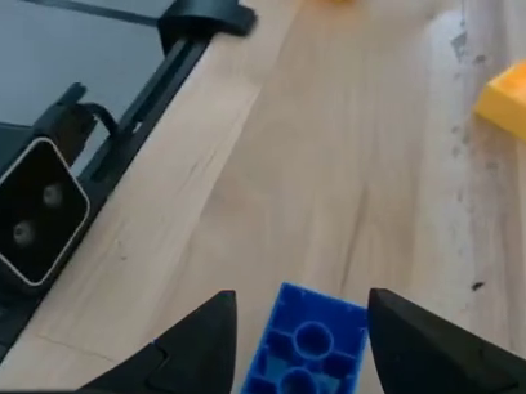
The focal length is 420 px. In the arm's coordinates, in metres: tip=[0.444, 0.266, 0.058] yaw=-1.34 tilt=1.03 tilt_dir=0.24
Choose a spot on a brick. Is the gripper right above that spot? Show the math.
Brick: at (301, 371)
Going straight down, the gripper lands at: (296, 348)
Gap right in the image ~ 0.001 m
Gap up in the image ~ -0.008 m
Image right, in the arm's axes = (cos(yaw), sin(yaw)) = (cos(-1.34), sin(-1.34)) = (0.229, -0.973)
Image up, in the arm's axes = (-sin(yaw), cos(yaw)) = (0.973, 0.229)
Move = gap right * image right + gap up * image up = 0.001 * (0.229, -0.973) + (-0.008) * (0.973, 0.229) = (-0.008, -0.003) m
Goal = tip + move = (0.444, 0.266) + (-0.008, -0.003) = (0.436, 0.263) m
Length of the move = sqrt((-0.008)**2 + (-0.003)**2) = 0.009 m
Lined up (within 0.02 m)? 0.009 < 0.02, so yes
